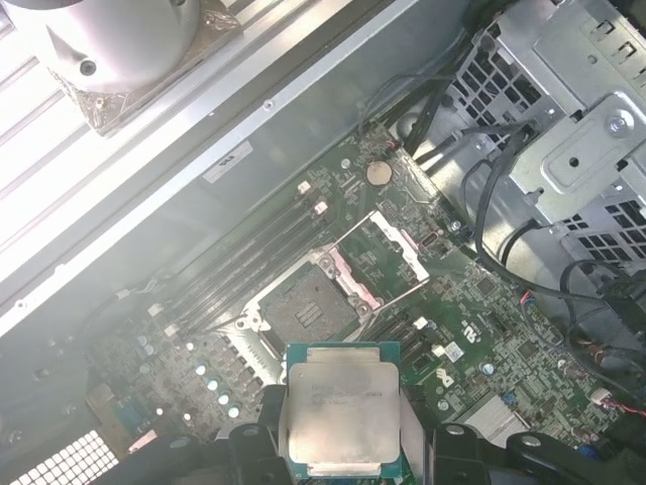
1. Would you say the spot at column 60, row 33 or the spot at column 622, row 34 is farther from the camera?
the spot at column 60, row 33
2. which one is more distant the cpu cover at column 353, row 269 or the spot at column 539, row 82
the cpu cover at column 353, row 269
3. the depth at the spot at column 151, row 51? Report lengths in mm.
319 mm
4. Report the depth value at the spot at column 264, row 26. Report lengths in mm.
354 mm
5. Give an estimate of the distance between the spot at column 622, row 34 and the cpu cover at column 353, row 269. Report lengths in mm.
230 mm
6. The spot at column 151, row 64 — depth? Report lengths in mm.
330 mm
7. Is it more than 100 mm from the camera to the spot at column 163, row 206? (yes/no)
yes
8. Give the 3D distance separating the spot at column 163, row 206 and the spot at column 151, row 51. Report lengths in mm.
208 mm
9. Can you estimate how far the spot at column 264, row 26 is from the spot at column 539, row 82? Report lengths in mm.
234 mm
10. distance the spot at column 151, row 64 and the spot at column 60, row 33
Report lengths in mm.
65 mm
